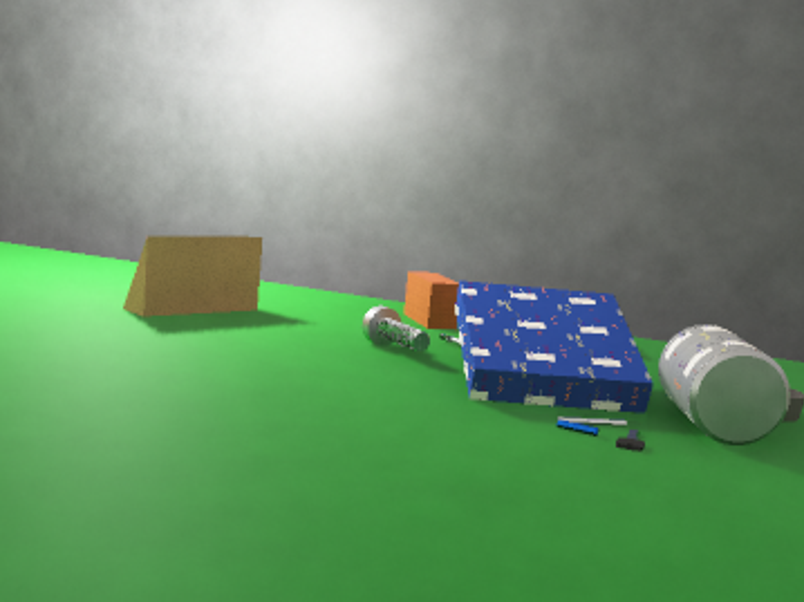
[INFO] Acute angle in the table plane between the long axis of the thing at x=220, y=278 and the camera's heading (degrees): 45 deg
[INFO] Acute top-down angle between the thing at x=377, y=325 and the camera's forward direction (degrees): 32 deg
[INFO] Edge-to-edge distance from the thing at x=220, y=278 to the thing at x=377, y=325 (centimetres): 17.6cm
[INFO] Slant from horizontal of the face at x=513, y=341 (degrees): 18 deg
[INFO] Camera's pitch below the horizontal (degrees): 9 deg
